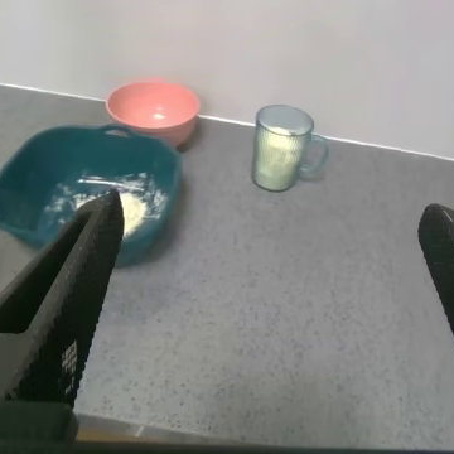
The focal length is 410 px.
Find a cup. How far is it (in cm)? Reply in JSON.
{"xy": [283, 139], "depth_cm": 57.5}
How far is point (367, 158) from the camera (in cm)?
74.3
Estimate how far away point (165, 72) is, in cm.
73.2
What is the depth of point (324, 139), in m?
0.753
